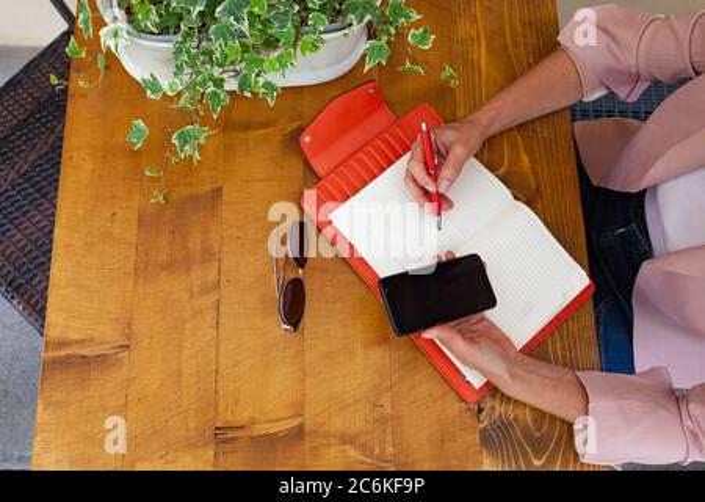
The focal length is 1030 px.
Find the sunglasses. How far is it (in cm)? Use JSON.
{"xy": [295, 284], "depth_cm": 138.4}
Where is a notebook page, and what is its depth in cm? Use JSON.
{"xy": [524, 276], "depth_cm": 140.1}
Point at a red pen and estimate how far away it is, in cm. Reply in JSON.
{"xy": [431, 171], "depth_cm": 137.2}
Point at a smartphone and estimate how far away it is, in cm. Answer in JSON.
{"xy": [437, 294], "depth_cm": 135.8}
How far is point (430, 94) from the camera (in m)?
1.489
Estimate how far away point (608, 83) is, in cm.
149.7
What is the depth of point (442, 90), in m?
1.495
